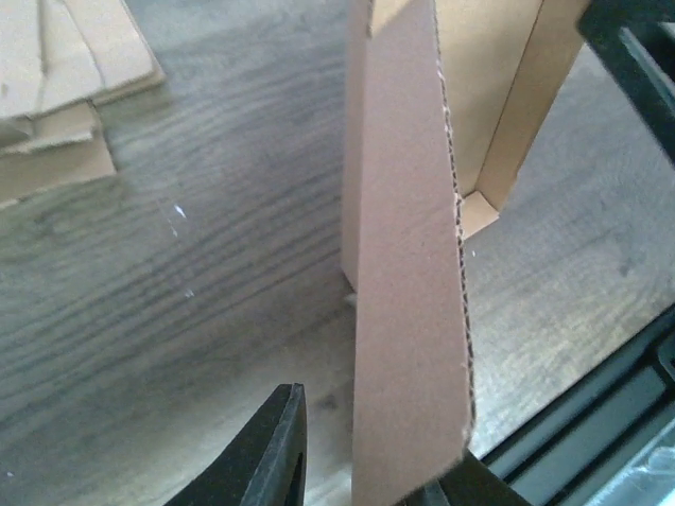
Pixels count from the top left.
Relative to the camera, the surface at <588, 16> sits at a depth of 5.9in.
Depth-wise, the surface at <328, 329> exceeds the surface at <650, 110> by 5.8in.
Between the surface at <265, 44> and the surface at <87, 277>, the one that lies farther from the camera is the surface at <265, 44>.
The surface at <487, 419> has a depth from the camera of 11.5in.
